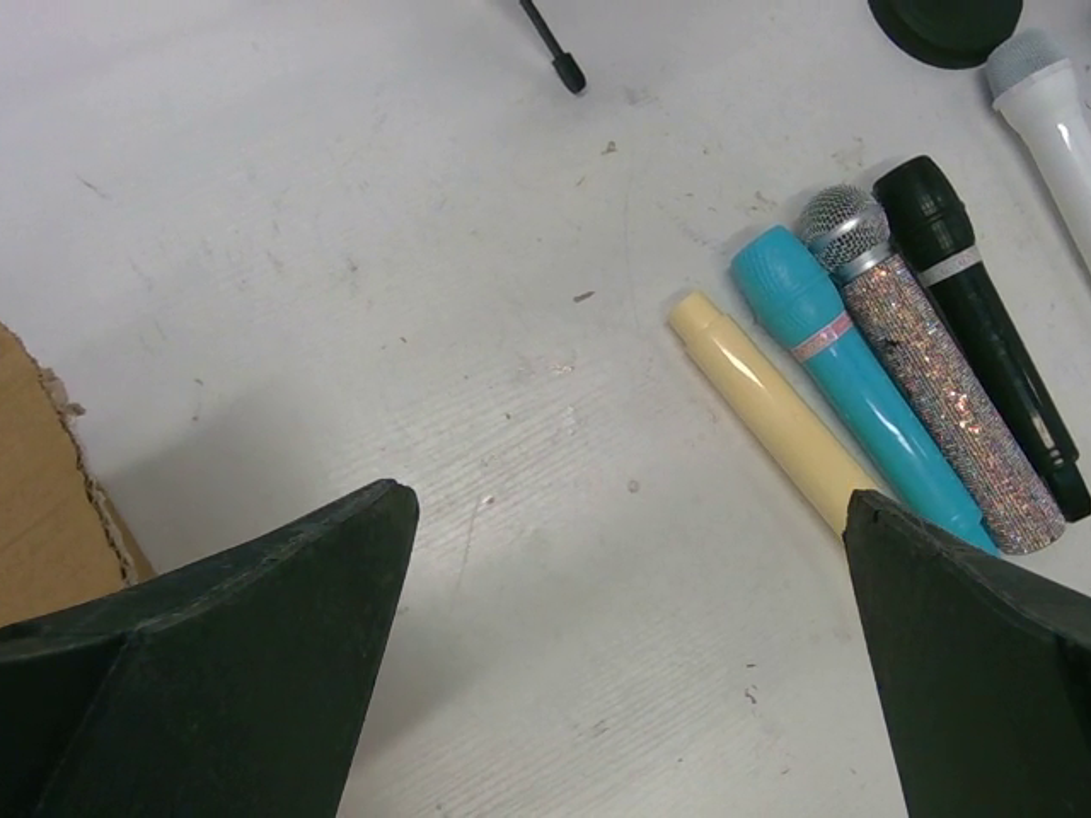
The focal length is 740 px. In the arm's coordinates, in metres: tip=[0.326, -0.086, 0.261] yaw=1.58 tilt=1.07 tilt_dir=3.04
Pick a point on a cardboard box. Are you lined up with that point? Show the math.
Cardboard box: at (36, 553)
Spot straight below the gripper: (551, 530)
Offset right in the picture ≈ -0.159 m
Offset up in the picture ≈ -0.013 m
Picture right, in the arm's axes = (cos(yaw), sin(yaw)) = (cos(1.58), sin(1.58)) = (-0.009, 1.000)
Picture up, in the arm's axes = (-sin(yaw), cos(yaw)) = (-1.000, -0.009)
Move = offset right · picture right + offset up · picture up = -0.159 · (-0.009, 1.000) + (-0.013) · (-1.000, -0.009) = (0.014, -0.159) m
Goal = tip + move = (0.326, -0.086) + (0.014, -0.159) = (0.340, -0.245) m
Distance to move = √(0.014² + (-0.159)²) = 0.160 m
Lined up (within 0.02 m)? 0.160 ≥ 0.02, so no
